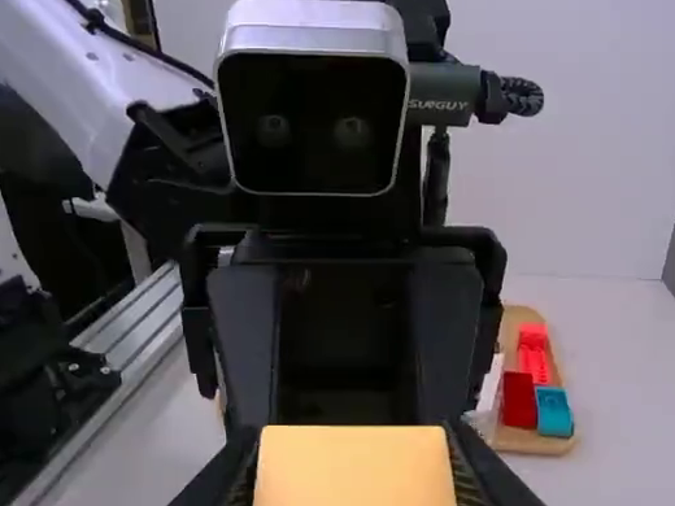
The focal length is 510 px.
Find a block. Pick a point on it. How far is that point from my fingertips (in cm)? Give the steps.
Where the fingertips would meet: pixel (355, 452), depth ~ 9.5 cm
Block: pixel (353, 485), depth ~ 8.1 cm
Ahead = object depth - fingertip depth = 8.1 - 9.5 = -1.4 cm
Right of the fingertips ~ 0.0 cm
Down from the fingertips ~ 0.0 cm
Total distance = sqrt(ahead**2 + right**2 + down**2) = sqrt((-1.4)**2 + 0.0**2 + 0.0**2) = 1.4 cm
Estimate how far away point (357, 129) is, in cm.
11.9
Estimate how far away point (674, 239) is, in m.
0.757
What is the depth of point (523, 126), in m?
0.729
